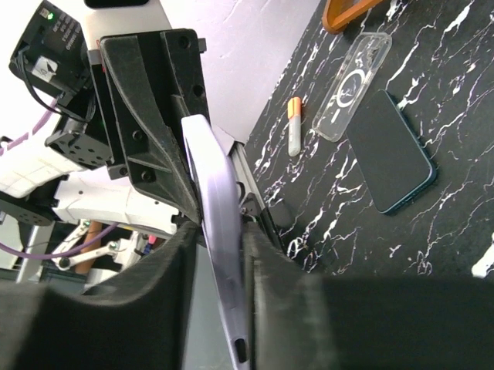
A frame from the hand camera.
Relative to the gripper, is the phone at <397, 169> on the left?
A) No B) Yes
A)
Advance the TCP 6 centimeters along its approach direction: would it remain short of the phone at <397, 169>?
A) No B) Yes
B)
